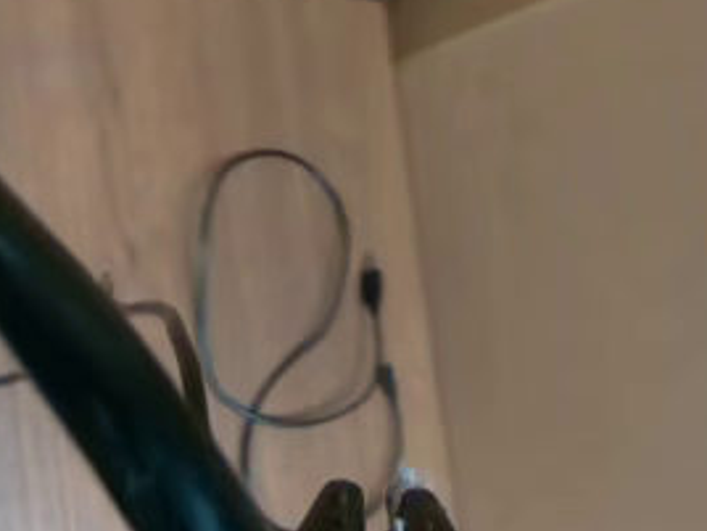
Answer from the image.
Q: How far from the camera would you say the point at x=302, y=381 is, in centimeters?
A: 63.9 centimeters.
Q: Please tell me whether the point at x=441, y=252 or the point at x=608, y=249 is farther from the camera.
A: The point at x=441, y=252.
Q: Say how far the point at x=251, y=445 is from the point at x=589, y=207. Use centimeters.
A: 29.0 centimeters.
Q: The point at x=589, y=207 is how far from the camera, in centimeters?
A: 60.5 centimeters.
Q: How far from the camera would you say the point at x=481, y=313 is, in centimeters?
A: 68.7 centimeters.
Q: How far away does the point at x=333, y=143 sit from the point where this was shot, in centimeters?
A: 68.8 centimeters.
